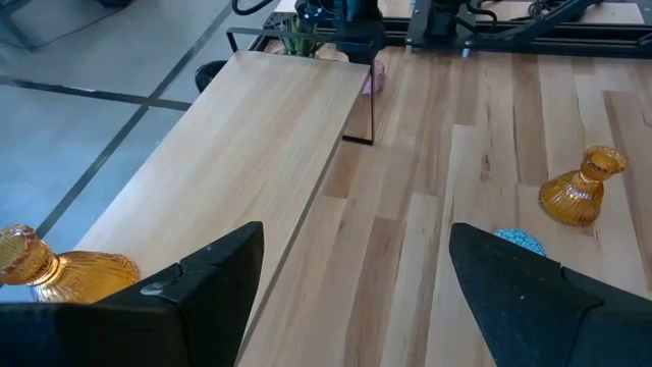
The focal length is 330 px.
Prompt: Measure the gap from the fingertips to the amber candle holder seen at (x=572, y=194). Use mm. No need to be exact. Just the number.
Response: 416

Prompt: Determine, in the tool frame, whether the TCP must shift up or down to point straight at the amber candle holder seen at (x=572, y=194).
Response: down

